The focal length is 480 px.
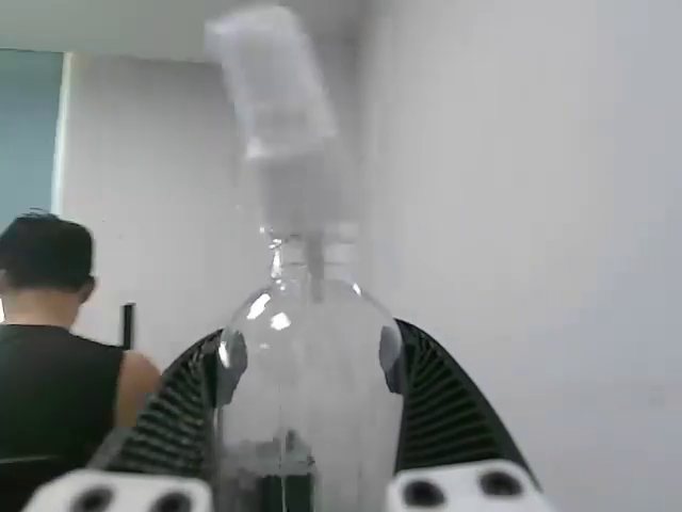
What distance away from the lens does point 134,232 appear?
1.754 meters

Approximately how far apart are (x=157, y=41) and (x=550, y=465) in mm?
1730

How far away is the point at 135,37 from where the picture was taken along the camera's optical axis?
1.695 meters

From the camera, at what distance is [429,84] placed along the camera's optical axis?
1.066 metres

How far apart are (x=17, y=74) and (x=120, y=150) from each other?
0.549 m

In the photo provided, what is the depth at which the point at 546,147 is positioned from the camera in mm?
703

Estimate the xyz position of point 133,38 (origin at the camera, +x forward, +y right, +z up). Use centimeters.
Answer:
(170.2, -70.5, 74.1)

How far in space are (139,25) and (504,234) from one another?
4.780 feet

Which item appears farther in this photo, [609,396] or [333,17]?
[333,17]

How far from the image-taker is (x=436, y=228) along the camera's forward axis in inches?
39.78

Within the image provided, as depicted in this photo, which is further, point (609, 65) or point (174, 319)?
point (174, 319)

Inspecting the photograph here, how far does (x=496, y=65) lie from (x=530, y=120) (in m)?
0.148

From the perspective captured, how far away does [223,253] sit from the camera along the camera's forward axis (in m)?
1.759

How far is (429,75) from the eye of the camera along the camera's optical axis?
3.504ft

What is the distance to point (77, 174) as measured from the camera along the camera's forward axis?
178.0 centimetres

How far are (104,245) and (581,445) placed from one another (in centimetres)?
162.0

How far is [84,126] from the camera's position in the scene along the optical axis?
1808 millimetres

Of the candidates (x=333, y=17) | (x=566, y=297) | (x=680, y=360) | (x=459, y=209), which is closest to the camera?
(x=680, y=360)

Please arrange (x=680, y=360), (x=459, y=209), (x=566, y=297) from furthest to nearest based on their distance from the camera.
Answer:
(x=459, y=209), (x=566, y=297), (x=680, y=360)

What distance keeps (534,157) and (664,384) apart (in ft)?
1.174

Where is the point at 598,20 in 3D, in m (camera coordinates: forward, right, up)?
(0.617, 0.335, 0.292)

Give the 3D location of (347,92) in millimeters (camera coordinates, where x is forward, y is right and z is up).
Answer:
(1736, 46, 567)

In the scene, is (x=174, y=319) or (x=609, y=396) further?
(x=174, y=319)
